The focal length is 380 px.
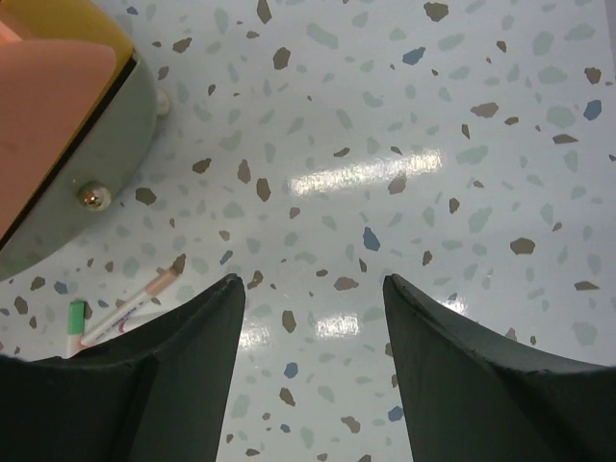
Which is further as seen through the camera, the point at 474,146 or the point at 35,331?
the point at 35,331

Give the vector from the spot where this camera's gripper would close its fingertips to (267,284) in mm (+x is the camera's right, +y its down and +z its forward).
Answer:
(-42, 25, 192)

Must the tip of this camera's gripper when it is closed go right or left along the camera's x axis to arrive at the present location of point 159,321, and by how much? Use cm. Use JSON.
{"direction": "left", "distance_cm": 3.9}

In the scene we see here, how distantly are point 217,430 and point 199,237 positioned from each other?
25.2 centimetres

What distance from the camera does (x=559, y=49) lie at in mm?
294

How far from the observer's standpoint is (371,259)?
327 mm

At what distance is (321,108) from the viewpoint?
32.2 centimetres

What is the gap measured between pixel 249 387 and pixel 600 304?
30.9 centimetres

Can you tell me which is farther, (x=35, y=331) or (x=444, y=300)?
(x=35, y=331)

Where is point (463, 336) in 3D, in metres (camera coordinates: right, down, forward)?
(0.034, 0.023, 0.085)

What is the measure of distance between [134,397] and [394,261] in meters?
0.280

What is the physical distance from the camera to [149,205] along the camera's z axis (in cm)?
35.0

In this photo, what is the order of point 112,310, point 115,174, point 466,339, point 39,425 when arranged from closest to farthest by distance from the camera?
point 39,425
point 466,339
point 115,174
point 112,310

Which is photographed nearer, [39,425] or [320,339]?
[39,425]

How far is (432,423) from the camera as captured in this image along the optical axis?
8.9cm

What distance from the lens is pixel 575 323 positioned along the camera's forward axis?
30.9 centimetres

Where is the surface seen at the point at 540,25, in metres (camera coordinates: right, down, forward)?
(0.177, -0.166, 0.294)

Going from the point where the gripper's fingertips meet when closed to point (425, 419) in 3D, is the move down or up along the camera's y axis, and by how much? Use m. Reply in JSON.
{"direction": "down", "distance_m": 0.028}

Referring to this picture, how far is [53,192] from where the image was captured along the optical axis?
0.255 metres

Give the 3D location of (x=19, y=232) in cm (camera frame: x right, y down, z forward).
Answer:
(-19.6, -0.3, 24.8)

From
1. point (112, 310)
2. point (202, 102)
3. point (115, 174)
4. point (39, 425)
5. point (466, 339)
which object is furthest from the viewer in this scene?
point (112, 310)

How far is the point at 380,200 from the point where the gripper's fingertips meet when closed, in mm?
188

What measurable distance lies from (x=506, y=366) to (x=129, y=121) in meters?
0.294

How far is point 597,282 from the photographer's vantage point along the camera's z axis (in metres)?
0.304

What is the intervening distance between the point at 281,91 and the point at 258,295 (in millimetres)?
181

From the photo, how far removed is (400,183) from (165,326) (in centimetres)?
26.0

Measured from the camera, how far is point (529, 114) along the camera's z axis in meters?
0.301
